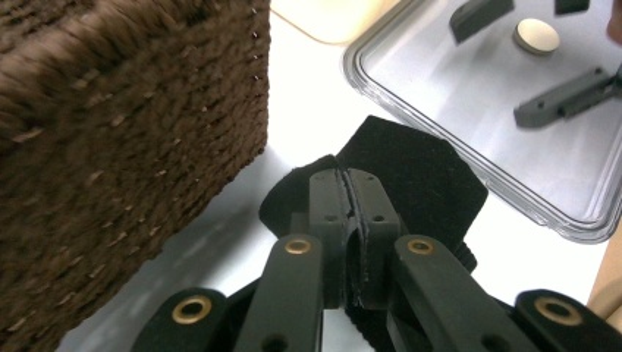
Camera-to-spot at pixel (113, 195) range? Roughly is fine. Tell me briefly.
10 centimeters from the camera.
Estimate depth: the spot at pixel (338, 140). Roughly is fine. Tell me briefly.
Roughly 20 centimeters from the viewpoint.
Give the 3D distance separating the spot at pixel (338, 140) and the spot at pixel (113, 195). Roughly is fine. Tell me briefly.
Best guess: 13 centimeters.
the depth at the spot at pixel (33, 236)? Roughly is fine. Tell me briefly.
Depth: 9 centimeters.
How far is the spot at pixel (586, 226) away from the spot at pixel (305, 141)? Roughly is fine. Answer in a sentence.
I'd say 18 centimeters.
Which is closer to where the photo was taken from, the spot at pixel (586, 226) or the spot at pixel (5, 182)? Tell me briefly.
The spot at pixel (5, 182).
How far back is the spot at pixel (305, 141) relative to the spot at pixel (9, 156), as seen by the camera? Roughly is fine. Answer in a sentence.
My estimate is 13 centimeters.
